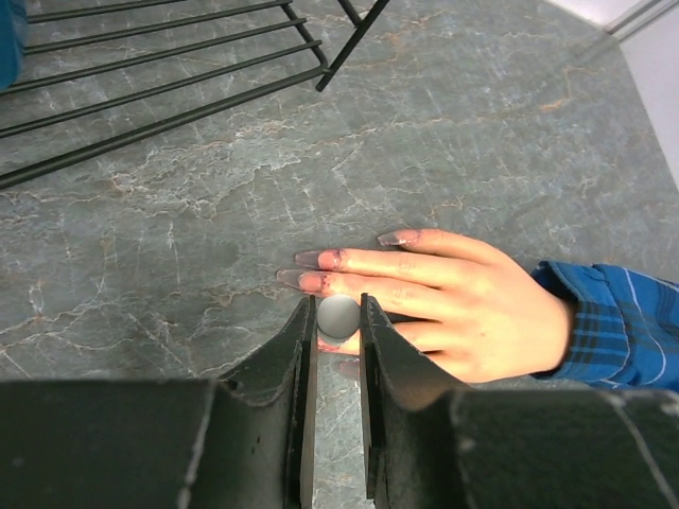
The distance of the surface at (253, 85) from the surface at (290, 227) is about 8.6 centimeters.
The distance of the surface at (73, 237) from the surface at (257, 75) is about 13.4 centimeters.
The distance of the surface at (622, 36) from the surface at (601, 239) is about 43.3 centimeters.
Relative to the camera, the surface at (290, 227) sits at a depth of 22.1 centimeters.
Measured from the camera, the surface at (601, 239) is 40.1 centimeters away.
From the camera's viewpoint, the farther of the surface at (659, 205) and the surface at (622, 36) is the surface at (622, 36).
